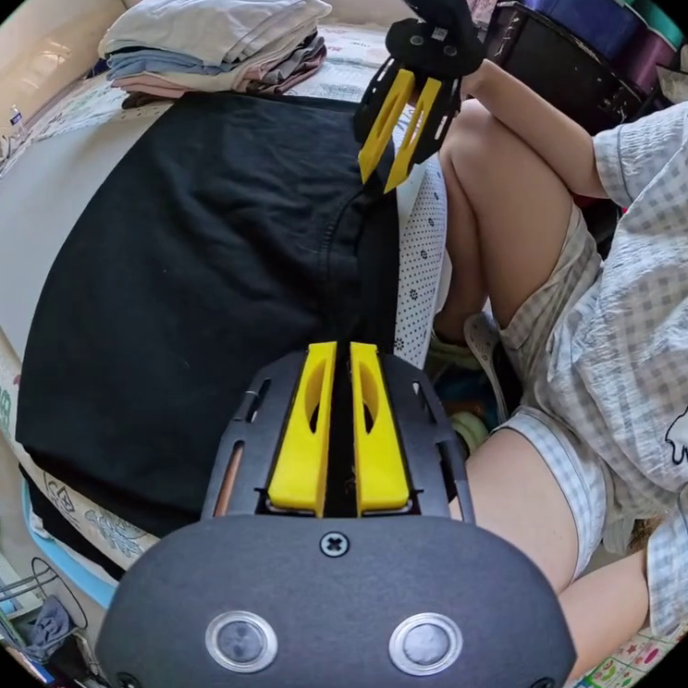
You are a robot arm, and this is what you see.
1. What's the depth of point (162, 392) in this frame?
~17.7 centimeters
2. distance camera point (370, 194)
~24.7 centimeters
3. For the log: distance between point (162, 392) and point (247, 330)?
~8.8 centimeters
